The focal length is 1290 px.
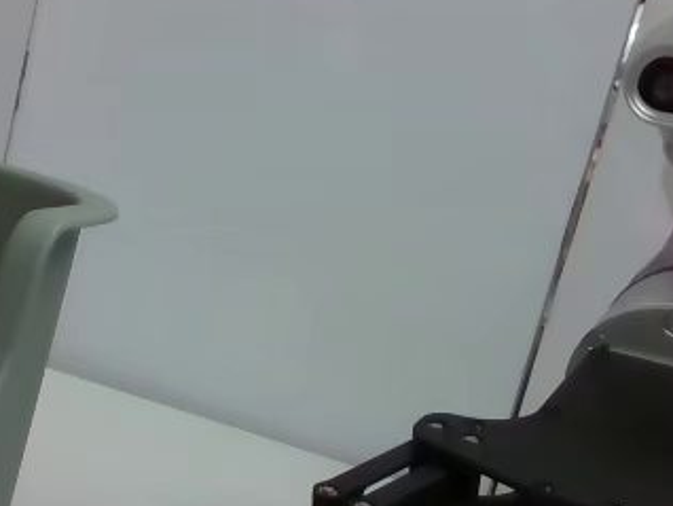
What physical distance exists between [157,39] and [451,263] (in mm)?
246

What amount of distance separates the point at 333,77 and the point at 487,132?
10.5 centimetres

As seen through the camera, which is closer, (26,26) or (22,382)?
(22,382)

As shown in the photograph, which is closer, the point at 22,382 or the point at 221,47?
the point at 22,382

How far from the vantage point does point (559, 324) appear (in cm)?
80.4

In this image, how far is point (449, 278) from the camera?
82.0cm

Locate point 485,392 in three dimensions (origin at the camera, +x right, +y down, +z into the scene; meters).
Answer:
(0.094, 0.088, 0.818)

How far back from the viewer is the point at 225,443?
80.1 centimetres

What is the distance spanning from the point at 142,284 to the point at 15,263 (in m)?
0.619

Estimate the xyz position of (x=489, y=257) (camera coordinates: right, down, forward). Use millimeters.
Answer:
(95, 3, 813)

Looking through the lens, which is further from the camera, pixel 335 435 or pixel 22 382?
pixel 335 435

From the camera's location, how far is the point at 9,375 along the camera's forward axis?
0.258 metres

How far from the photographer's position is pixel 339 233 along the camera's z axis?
0.836m

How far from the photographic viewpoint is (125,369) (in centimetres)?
87.7

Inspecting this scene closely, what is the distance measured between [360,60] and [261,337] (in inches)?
7.53

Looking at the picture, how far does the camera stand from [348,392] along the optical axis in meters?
0.840

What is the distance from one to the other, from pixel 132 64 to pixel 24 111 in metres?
0.085

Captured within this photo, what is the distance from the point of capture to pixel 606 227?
0.796 metres

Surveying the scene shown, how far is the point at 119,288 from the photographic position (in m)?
0.876

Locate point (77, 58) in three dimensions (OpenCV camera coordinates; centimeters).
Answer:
(-17.6, -13.2, 87.3)
